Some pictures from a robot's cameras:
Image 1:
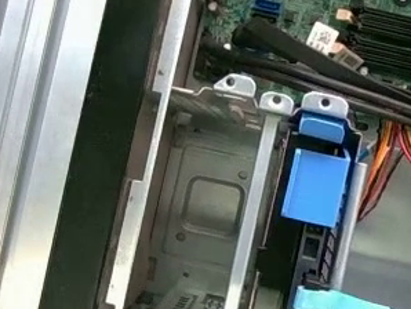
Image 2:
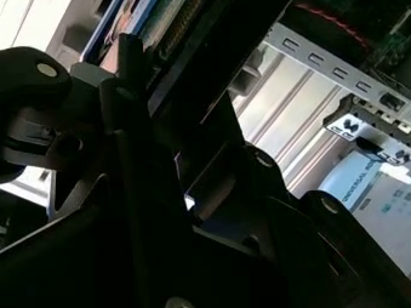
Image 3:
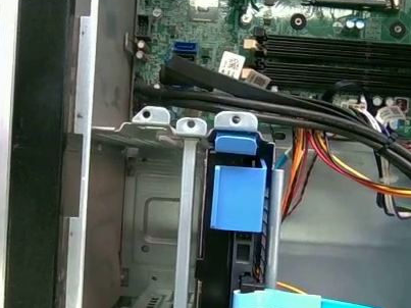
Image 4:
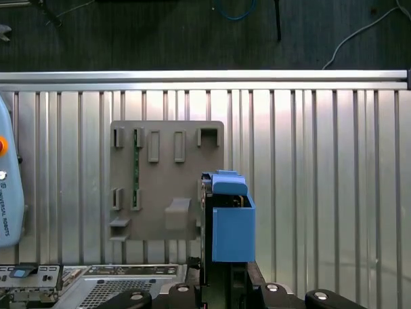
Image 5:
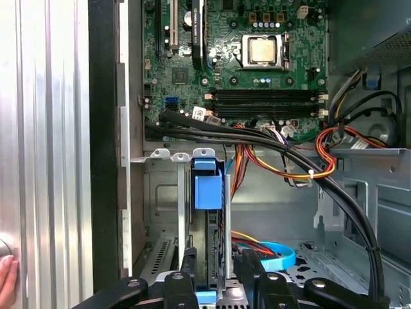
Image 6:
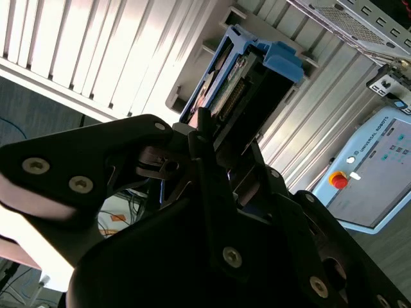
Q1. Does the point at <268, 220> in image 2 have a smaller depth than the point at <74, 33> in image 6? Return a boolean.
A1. True

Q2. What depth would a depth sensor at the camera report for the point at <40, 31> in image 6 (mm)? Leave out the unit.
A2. 435

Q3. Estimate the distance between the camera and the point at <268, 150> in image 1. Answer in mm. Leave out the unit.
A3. 205

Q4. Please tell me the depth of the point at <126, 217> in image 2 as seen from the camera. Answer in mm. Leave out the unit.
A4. 79

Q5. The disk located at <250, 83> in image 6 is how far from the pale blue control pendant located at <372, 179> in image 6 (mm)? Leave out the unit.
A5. 560

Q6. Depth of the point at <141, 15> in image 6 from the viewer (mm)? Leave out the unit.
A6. 422

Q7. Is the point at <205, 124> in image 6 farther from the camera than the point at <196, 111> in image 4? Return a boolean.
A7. False

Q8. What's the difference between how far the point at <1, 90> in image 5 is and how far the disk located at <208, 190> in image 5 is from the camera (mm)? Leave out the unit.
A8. 148

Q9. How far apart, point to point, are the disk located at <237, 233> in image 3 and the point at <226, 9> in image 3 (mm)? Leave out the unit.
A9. 200

